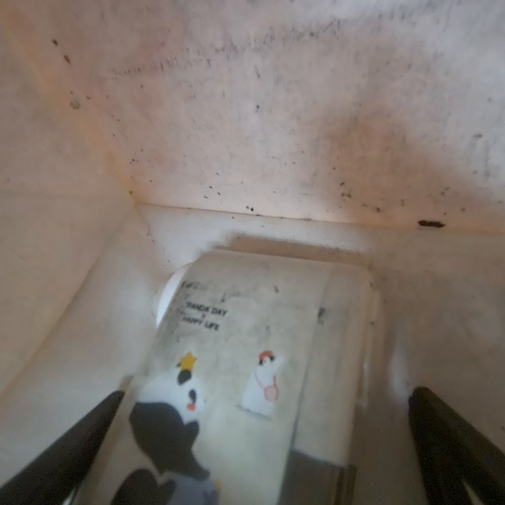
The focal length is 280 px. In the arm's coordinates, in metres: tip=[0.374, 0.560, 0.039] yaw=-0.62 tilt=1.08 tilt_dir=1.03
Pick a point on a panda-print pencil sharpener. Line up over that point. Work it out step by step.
Panda-print pencil sharpener: pixel (244, 349)
Going straight down, the gripper lands at: (269, 410)
Gap right in the image ~ -0.004 m
Gap up in the image ~ 0.013 m
Image right, in the arm's axes = (cos(yaw), sin(yaw)) = (cos(-0.62), sin(-0.62)) = (0.814, -0.581)
Image up, in the arm's axes = (-sin(yaw), cos(yaw)) = (0.581, 0.814)
Move = gap right * image right + gap up * image up = -0.004 * (0.814, -0.581) + 0.013 * (0.581, 0.814) = (0.004, 0.013) m
Goal = tip + move = (0.374, 0.560) + (0.004, 0.013) = (0.378, 0.573) m
Distance to move = sqrt(0.004**2 + 0.013**2) = 0.014 m
Already lined up (within 0.02 m)? 0.014 < 0.02, so yes
